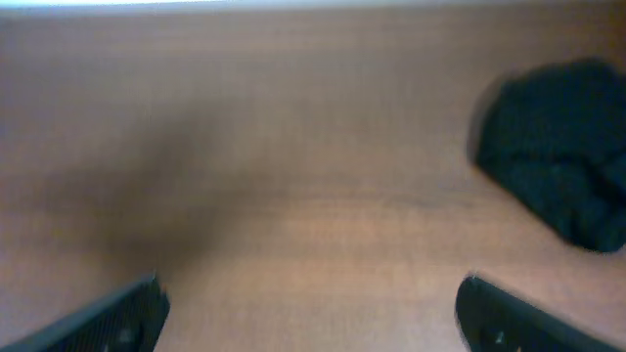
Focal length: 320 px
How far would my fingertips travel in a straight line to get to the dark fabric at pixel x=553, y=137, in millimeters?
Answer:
Roughly 372 millimeters.
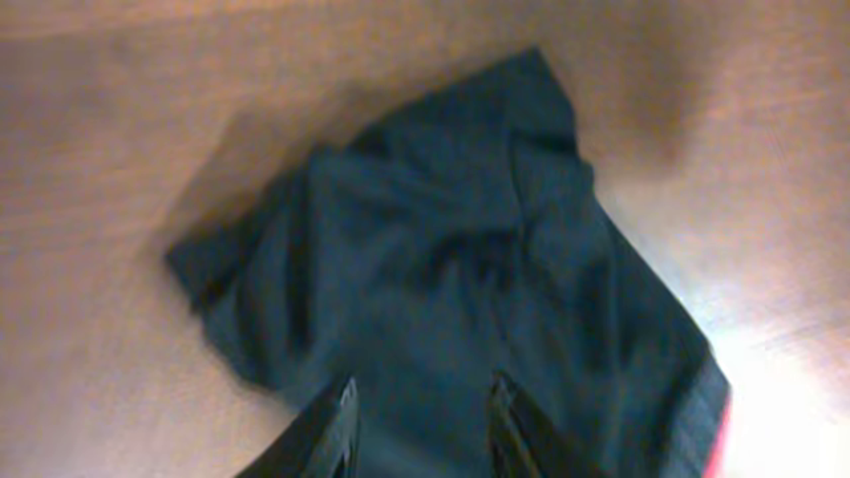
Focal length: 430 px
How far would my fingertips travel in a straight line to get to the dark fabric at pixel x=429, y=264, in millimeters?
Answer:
Roughly 127 millimeters.
